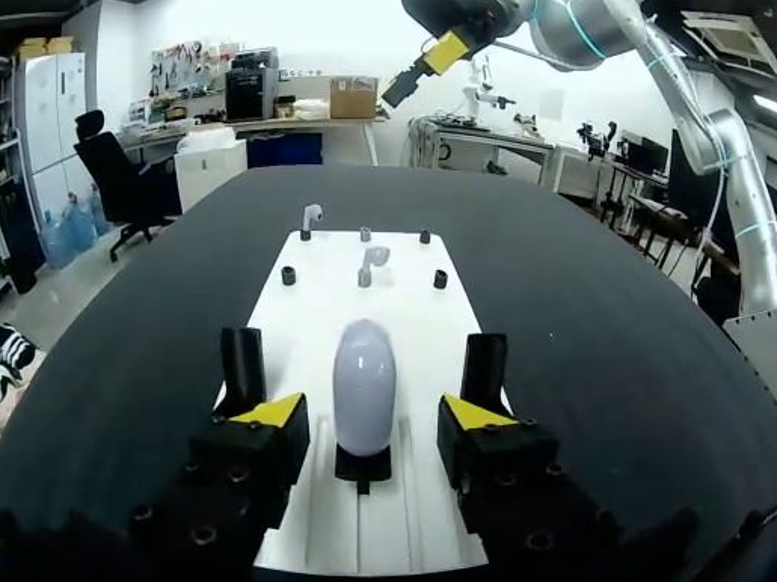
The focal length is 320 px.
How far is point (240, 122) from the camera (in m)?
2.208
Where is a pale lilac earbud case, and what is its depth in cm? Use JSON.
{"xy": [364, 383], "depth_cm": 10.5}
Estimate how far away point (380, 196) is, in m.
0.467
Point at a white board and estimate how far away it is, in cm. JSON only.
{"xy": [405, 302], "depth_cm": 23.4}
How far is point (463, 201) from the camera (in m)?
0.478
